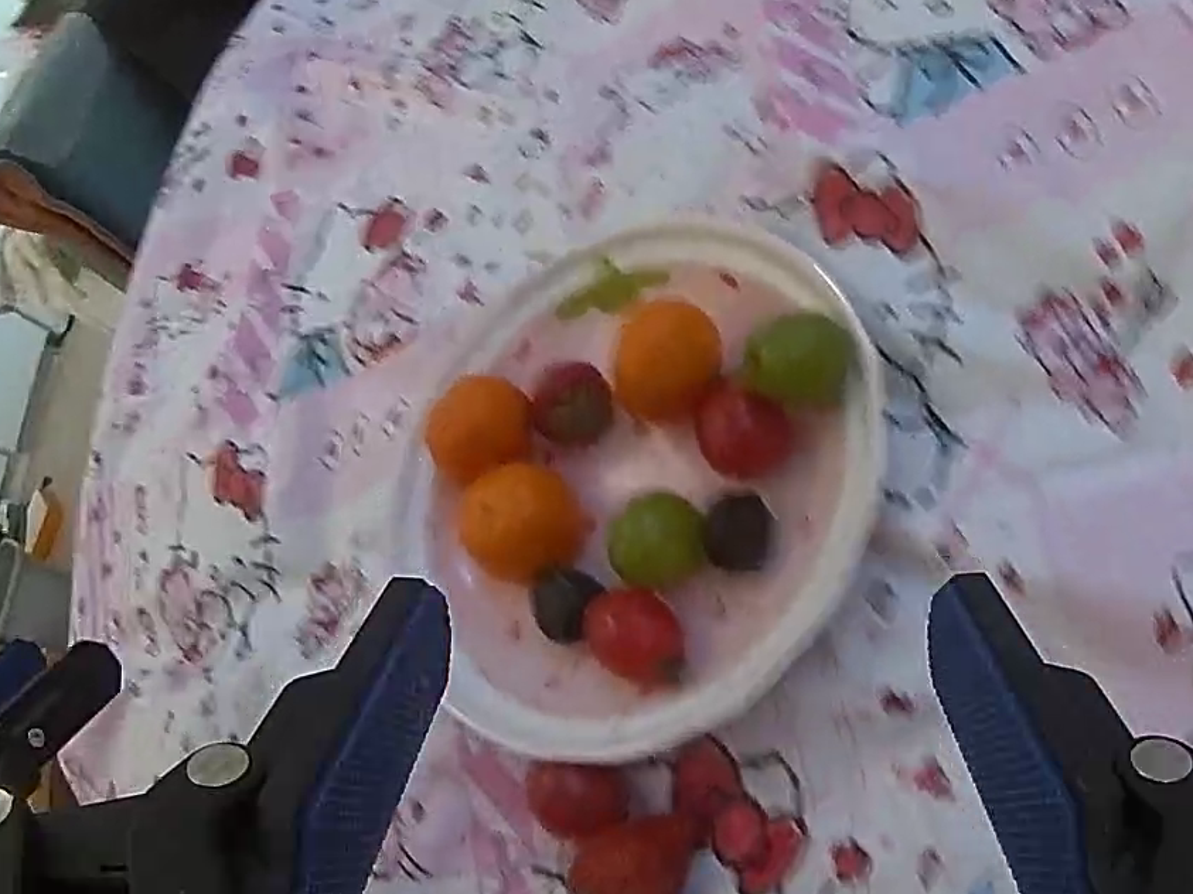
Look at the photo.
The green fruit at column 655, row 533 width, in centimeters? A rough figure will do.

Maybe 3 cm.

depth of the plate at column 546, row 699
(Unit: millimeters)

274 mm, roughly.

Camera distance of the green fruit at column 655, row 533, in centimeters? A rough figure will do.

That's 27 cm.

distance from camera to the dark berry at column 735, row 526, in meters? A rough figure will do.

Roughly 0.27 m.

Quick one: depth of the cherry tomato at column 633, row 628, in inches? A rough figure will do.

Close to 10 in.

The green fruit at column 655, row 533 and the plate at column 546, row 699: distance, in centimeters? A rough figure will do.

roughly 7 cm

